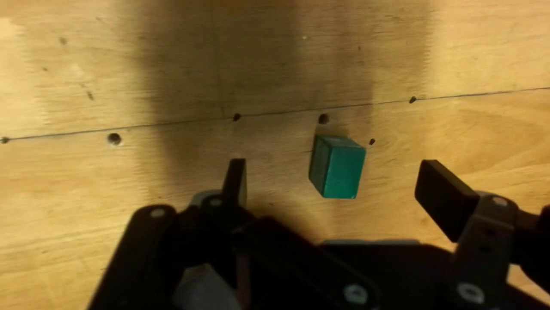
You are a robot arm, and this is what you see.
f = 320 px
- Camera distance of the block at (343, 172)? [mm] Answer in a sentence.
- The block at (343, 172) sits about 230 mm away.
- Is point (378, 156) at less than 400 mm from the camera? Answer yes or no.
- Yes
- the depth at point (29, 249)? [mm] Answer in a sentence.
- Its depth is about 239 mm.
- Camera distance of point (194, 283)? [mm] Tell me briefly.
- Maybe 265 mm.
- is the camera less than 350 mm away from point (412, 139)
Answer yes or no.
- Yes
